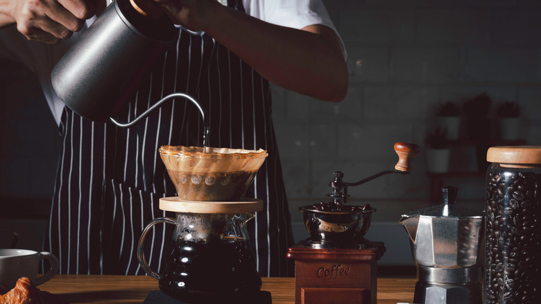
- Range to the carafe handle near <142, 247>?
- 103.0 cm
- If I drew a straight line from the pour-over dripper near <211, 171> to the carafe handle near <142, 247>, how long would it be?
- 13.2 cm
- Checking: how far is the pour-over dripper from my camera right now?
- 96.8 cm
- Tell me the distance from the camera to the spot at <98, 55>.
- 104.4 cm
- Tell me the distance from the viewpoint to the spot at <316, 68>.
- 129.4 cm
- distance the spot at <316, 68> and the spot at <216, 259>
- 39.6 cm
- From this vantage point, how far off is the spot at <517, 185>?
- 94.3 cm
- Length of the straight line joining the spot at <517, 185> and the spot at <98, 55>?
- 47.7 cm
